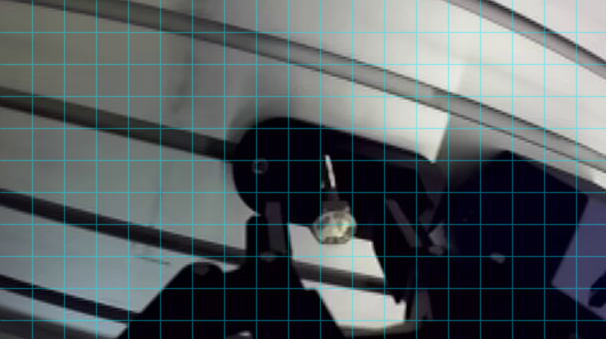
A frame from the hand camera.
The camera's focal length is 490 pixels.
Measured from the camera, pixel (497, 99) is 9.0 inches away.
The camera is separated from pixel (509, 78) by 8.9 inches.
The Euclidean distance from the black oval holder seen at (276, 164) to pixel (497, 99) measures 4.5 inches.
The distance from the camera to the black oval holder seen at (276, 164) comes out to 8.3 inches.
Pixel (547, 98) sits 9.2 inches from the camera.
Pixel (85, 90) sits 7.8 inches from the camera.
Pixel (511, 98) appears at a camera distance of 9.0 inches.
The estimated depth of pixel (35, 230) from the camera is 8.4 inches.
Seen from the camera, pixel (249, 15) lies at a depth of 7.9 inches.
